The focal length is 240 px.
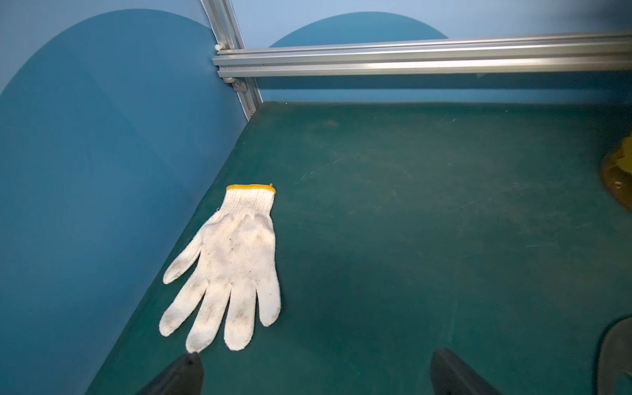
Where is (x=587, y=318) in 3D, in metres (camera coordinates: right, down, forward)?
(0.237, 0.099, 0.198)

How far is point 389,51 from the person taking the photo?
35.8 centimetres

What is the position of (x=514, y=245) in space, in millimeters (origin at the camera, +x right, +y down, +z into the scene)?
(208, 47, 244)

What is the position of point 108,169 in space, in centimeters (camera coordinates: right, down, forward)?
(-23.7, -2.9, 27.5)

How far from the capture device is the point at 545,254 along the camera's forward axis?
0.234 m

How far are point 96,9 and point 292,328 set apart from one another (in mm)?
373

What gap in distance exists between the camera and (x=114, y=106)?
28.3 centimetres

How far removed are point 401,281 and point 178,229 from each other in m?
0.319

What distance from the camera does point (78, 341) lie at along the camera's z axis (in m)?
0.243

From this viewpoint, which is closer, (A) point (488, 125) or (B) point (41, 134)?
(B) point (41, 134)

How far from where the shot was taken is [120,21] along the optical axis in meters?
0.289

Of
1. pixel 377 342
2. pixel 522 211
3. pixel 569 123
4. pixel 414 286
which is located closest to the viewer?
pixel 377 342

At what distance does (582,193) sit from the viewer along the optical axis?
0.267m

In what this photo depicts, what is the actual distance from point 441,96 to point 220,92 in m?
0.382

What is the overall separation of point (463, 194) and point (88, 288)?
438 mm

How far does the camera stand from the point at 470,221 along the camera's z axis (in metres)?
0.266

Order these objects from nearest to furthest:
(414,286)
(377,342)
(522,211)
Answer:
(377,342) → (414,286) → (522,211)

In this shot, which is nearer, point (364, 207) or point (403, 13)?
point (364, 207)

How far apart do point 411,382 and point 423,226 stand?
146 mm

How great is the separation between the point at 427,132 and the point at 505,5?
17.3cm

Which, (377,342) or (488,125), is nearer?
(377,342)

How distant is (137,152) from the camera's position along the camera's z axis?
306 millimetres

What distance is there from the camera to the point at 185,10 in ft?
1.217
